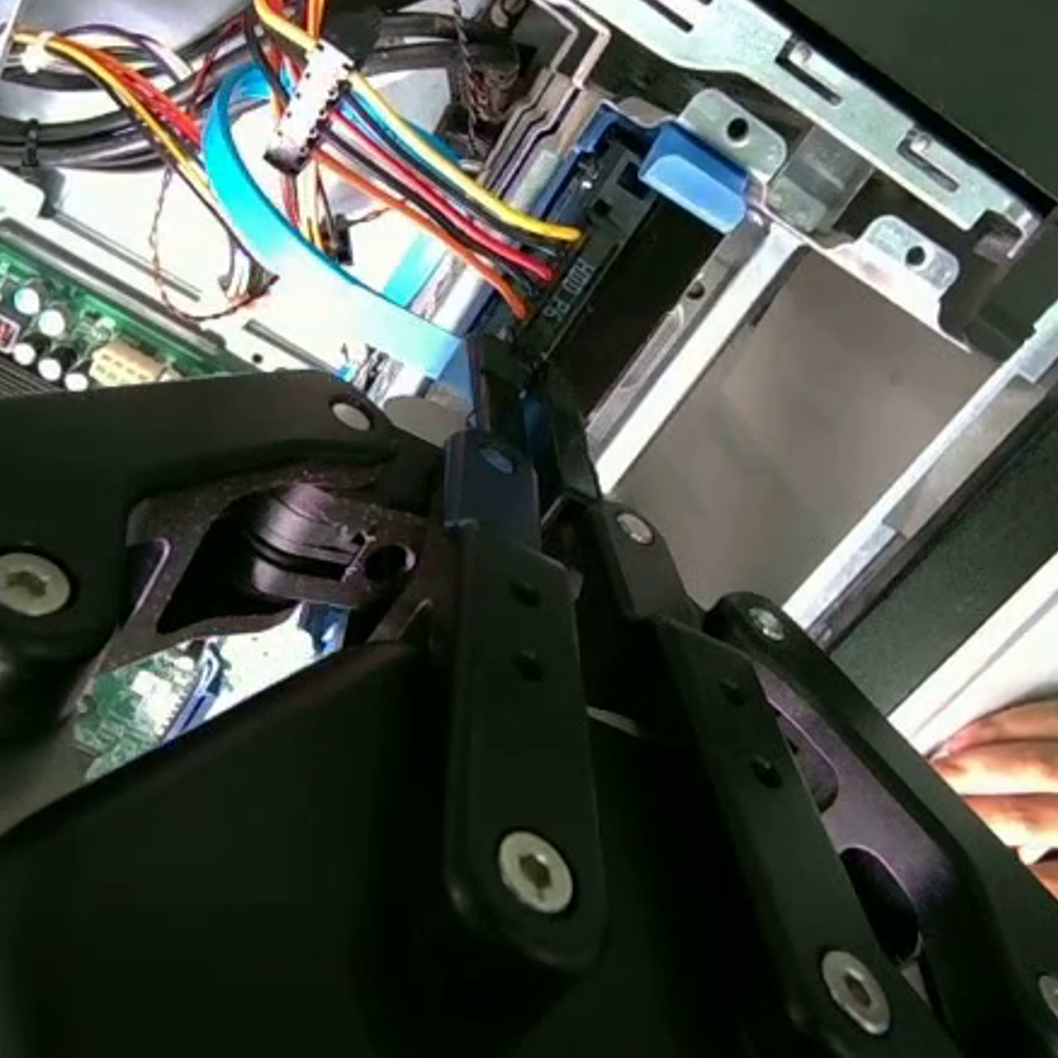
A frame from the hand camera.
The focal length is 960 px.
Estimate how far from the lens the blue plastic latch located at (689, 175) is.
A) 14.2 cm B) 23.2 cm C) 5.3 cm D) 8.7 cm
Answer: A
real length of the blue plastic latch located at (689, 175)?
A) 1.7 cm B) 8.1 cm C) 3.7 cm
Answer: A
